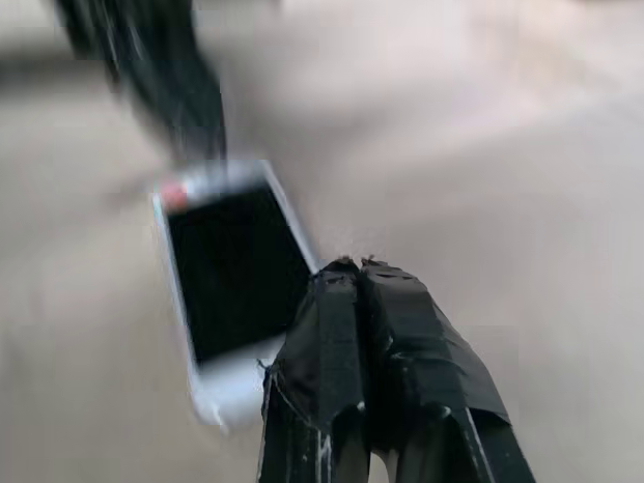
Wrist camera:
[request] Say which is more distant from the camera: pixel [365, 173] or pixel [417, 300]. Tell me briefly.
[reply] Farther: pixel [365, 173]
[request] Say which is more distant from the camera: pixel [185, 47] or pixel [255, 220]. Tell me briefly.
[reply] Farther: pixel [255, 220]
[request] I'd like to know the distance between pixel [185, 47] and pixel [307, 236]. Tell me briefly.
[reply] ~0.090 meters
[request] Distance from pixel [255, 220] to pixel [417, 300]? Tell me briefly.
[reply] ~0.125 meters
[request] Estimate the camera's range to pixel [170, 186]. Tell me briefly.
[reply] Pixel [170, 186] sits about 0.199 meters away.
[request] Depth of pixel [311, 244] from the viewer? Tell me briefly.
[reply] Its depth is about 0.179 meters.
